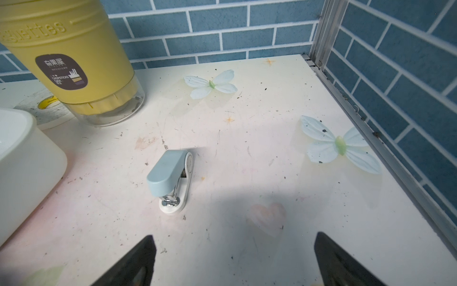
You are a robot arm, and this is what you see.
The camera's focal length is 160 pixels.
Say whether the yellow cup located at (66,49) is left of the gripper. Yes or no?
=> Yes
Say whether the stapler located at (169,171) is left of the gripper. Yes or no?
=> Yes
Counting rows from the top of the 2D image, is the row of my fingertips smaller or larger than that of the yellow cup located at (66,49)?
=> Larger.
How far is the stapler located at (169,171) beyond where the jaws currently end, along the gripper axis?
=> 0.065m.
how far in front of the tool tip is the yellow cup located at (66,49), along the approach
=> 0.141m.
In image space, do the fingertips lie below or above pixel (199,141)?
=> Below.
